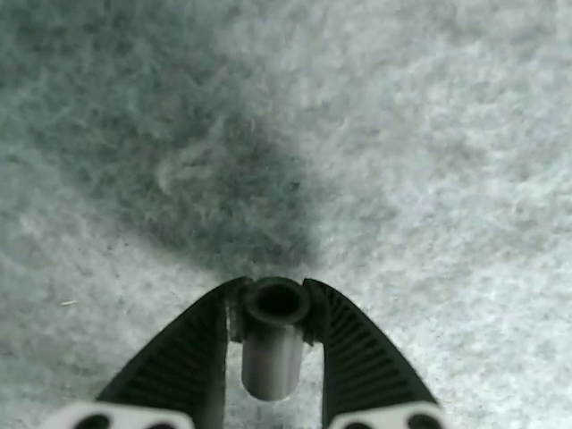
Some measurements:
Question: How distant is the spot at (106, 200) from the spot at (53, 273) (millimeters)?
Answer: 33

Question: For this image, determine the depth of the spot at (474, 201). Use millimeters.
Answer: 118

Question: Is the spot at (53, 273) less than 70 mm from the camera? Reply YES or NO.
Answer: NO

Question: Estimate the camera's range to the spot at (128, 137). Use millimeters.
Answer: 113

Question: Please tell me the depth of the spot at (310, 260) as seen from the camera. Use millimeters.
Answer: 126

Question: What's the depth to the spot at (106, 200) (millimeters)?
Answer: 120

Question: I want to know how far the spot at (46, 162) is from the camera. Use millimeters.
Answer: 116

